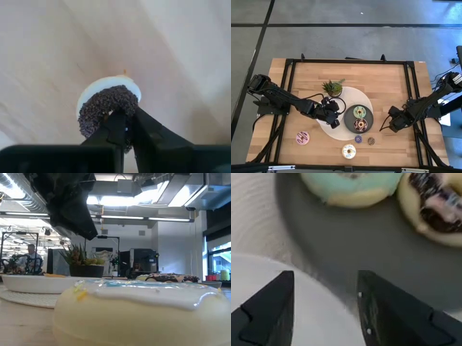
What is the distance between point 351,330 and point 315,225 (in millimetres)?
81

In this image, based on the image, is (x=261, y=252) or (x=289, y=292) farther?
(x=261, y=252)

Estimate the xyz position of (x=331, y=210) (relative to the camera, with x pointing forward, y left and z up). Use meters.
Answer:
(0.233, 0.012, 0.038)

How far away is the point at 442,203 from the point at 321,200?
8.5cm

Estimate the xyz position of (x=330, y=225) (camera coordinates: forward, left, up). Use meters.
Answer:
(0.229, 0.013, 0.026)

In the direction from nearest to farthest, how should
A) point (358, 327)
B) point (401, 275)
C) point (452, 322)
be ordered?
point (452, 322) → point (358, 327) → point (401, 275)

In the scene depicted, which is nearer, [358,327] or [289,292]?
[289,292]

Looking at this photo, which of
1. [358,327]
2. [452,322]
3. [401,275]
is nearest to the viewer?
[452,322]

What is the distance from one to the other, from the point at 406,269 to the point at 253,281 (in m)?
0.11

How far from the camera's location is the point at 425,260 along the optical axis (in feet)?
0.77

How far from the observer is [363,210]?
239mm

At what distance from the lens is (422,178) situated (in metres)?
0.22

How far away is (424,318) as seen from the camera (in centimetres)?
7.5

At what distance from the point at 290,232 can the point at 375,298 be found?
0.13 metres

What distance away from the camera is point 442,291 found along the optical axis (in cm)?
22.6

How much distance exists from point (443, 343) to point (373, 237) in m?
0.17

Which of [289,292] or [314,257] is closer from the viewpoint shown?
[289,292]

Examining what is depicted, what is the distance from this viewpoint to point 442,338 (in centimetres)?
6.7

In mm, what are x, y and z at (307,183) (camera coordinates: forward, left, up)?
(225, 30, 58)

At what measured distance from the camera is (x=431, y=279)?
0.757ft

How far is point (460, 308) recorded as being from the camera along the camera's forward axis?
20.8cm

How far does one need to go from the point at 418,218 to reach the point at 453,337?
0.17 meters

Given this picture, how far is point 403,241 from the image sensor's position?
0.24 m
